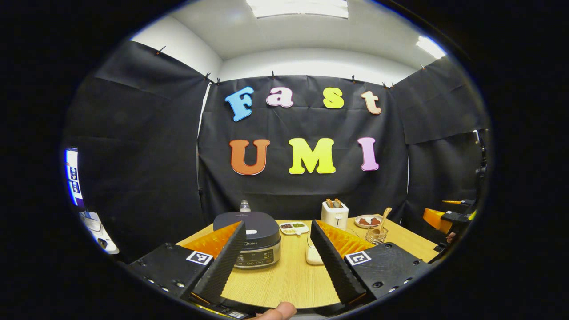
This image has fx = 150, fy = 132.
**Which is nearer to the camera, would you say: point (222, 233) or point (262, 55)?**
point (222, 233)

**What's the camera's distance to point (333, 87)?**
103.2cm

**How far away does point (232, 123) sit from the point where this was shot?**
105.5cm

**What depth does the camera see point (309, 75) at?**
105.9cm

**What's the depth of point (264, 180) in this frame?**
97.4cm

**Give me the depth of point (263, 96).**
106.8cm

**Please estimate how far point (333, 87) lies from point (262, 55).**
96.3cm

